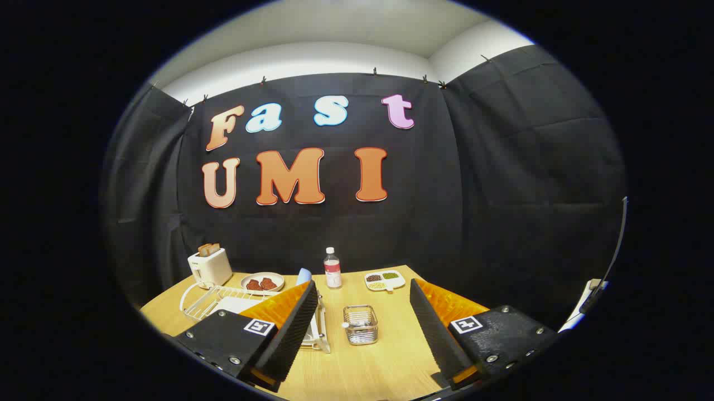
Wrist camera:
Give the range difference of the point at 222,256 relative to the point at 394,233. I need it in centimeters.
About -28.5 centimetres

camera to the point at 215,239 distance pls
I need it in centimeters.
About 77.6 centimetres

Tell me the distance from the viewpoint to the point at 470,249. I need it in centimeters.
About 83.4 centimetres

